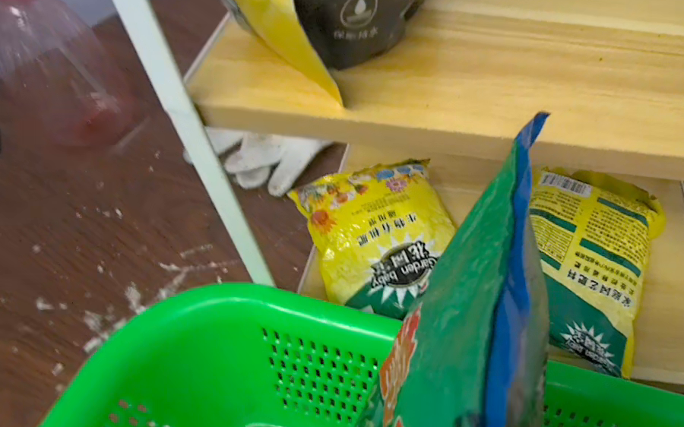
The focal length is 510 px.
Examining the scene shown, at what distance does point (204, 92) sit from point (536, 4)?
160 millimetres

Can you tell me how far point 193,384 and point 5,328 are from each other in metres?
0.183

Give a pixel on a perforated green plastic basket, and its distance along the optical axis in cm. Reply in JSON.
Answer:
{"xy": [200, 302], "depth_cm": 29.3}

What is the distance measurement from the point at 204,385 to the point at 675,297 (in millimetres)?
320

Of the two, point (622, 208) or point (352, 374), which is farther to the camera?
point (622, 208)

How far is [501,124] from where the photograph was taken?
0.195 m

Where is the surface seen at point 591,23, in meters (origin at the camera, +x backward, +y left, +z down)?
(-0.237, -0.121, -0.086)

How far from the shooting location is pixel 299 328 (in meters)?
0.285

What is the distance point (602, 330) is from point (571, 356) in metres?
0.027

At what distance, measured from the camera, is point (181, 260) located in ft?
1.436

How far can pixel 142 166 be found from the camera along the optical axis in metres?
0.512

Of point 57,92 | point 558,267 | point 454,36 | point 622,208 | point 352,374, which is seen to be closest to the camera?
point 454,36

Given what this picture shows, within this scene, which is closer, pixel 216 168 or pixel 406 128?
pixel 406 128

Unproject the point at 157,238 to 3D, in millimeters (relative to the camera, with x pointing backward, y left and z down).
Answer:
(-454, 140, 21)

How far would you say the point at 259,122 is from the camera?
0.720 ft

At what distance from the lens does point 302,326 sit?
28.4 cm

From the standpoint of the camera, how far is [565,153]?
0.622 ft

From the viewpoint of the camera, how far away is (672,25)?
0.232 m
